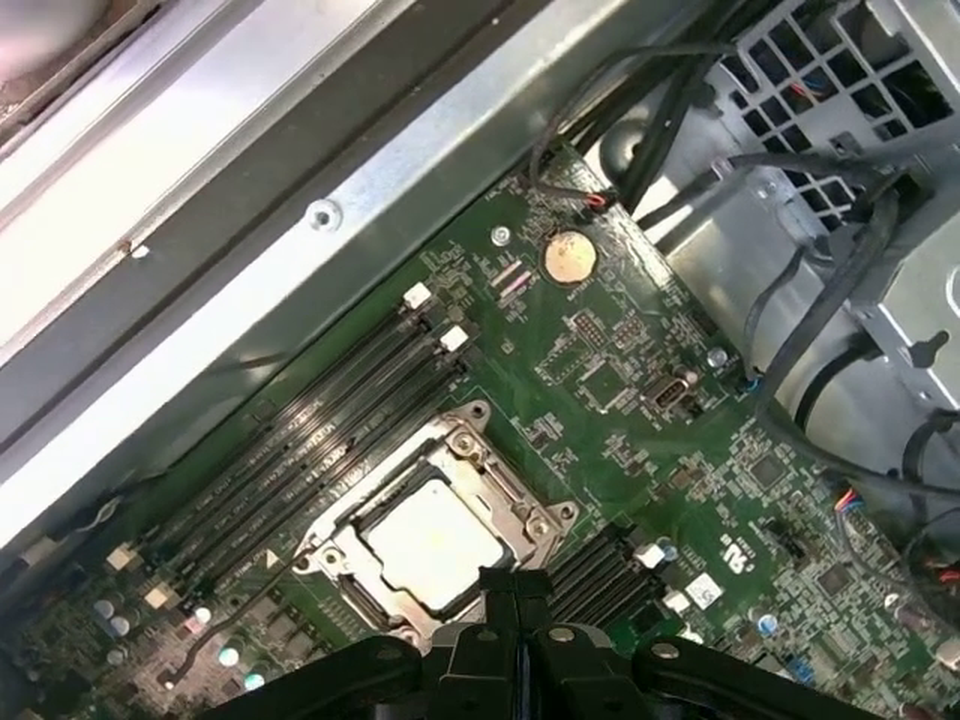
Q1. how wide the cpu is in millimetres? Use a full sentence.
A1. The cpu is roughly 45 millimetres across.

Q2. Find the distance between the cpu and the camera. I need it in millimetres. Use a full sentence.
A2. From the lens, the cpu is about 237 millimetres away.

